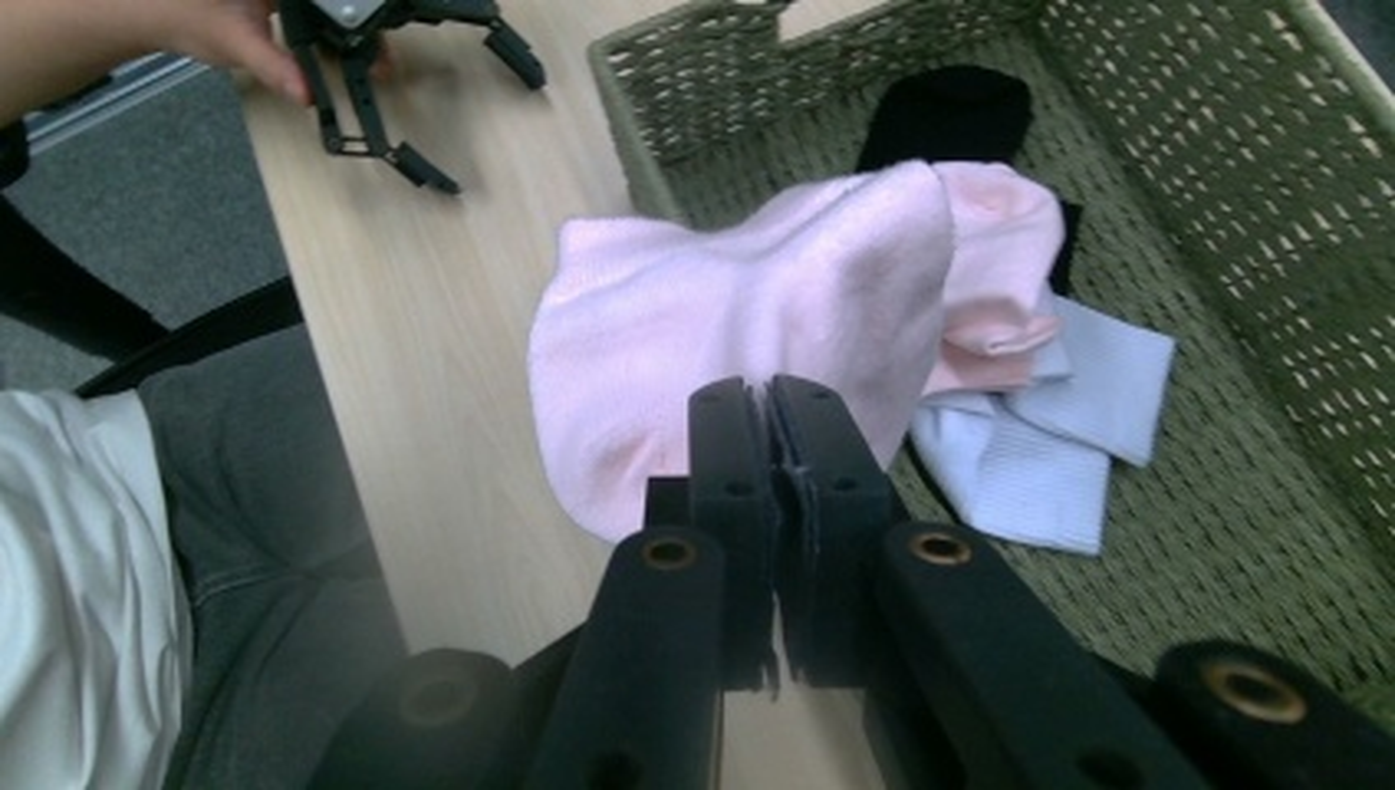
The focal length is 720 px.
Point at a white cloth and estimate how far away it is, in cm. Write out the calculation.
Position in the image: (1014, 449)
Edge pixels: (963, 392), (1148, 461)
Size in pixels = sqrt((1148 - 963)^2 + (461 - 392)^2) = 197 px
Real size ≈ 9.3 cm
Depth = focal length * real size / size in pixels = 720 * 9.3 / 197 = 34.0 cm
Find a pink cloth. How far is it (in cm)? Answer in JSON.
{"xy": [801, 294], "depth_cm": 13.0}
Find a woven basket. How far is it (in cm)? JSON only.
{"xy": [1212, 126], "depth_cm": 32.9}
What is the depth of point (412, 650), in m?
0.366
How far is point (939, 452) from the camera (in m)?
0.338
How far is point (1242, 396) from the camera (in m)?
0.351
